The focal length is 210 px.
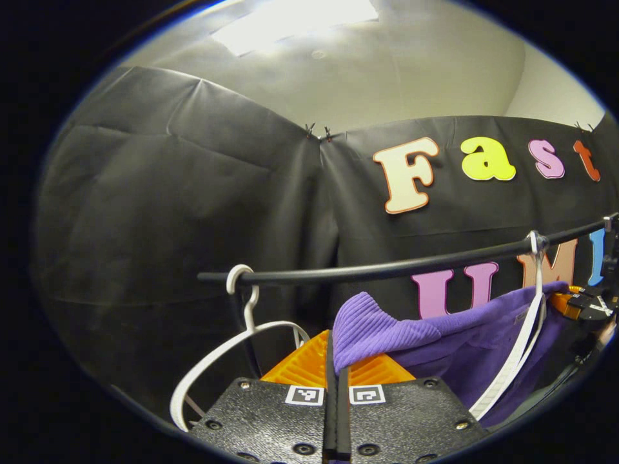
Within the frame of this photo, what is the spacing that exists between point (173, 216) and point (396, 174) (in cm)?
73.7

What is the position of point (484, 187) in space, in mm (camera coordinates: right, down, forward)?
(609, -189, 518)

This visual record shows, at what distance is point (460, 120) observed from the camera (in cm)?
59.4

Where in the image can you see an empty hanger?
(225, 347)

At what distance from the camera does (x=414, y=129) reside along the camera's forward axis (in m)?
0.71

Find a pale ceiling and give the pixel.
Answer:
(376, 64)

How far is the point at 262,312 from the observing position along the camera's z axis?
45.6 centimetres

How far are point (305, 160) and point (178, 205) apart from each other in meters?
0.58

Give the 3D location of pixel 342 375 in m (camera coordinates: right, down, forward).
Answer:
(0.013, 0.079, 0.077)

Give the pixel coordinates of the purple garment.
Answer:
(461, 341)

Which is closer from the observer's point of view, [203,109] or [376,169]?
[203,109]

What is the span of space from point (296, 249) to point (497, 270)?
26.78 inches

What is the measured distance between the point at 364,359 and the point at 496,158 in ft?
2.86

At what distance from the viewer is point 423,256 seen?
2.015 feet

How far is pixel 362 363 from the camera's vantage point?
0.09m

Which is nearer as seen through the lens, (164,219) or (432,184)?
(164,219)

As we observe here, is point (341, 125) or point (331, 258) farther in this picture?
point (341, 125)

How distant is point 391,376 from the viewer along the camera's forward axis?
0.07 meters

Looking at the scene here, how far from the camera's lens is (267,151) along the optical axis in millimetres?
622

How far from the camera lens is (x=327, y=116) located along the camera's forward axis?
3.288 ft
